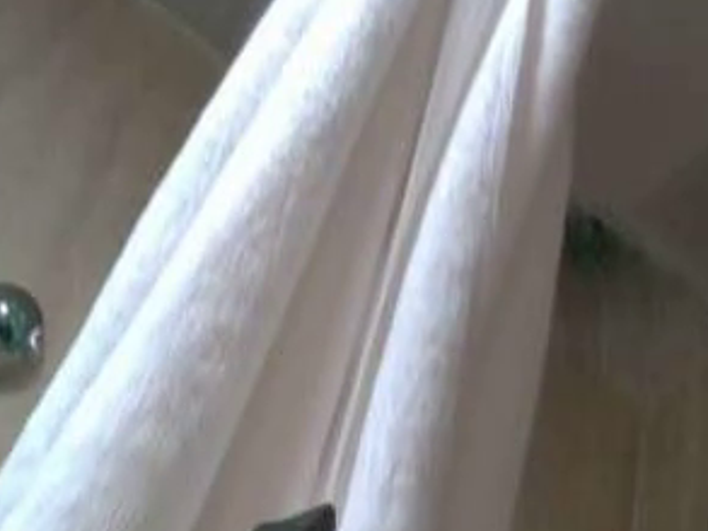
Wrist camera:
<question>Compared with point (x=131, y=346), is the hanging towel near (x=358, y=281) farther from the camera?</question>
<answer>Yes.</answer>
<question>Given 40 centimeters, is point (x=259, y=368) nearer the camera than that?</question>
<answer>Yes.</answer>
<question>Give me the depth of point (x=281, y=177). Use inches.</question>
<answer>13.0 inches.</answer>
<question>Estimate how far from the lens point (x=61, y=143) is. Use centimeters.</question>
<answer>121.1 centimeters.</answer>
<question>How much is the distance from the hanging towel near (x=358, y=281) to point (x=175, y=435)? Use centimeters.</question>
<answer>11.7 centimeters.</answer>
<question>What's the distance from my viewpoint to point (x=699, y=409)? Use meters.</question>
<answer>1.292 meters.</answer>
